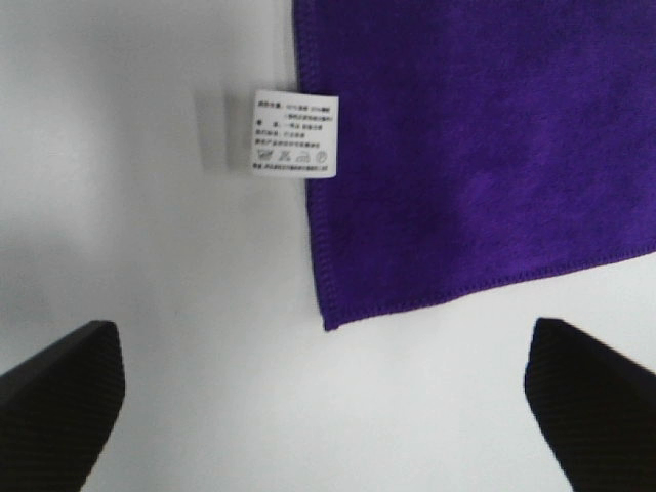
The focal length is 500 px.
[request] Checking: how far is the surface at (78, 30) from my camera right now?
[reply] roughly 13.9 cm
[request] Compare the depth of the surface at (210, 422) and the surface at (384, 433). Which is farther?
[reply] the surface at (384, 433)
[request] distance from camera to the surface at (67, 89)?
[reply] roughly 14.0 cm
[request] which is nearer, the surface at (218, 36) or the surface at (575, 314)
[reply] the surface at (218, 36)
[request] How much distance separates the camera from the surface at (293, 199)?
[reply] roughly 16.8 cm
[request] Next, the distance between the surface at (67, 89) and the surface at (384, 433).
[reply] roughly 16.3 cm
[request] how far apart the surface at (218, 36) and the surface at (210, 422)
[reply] roughly 12.5 cm
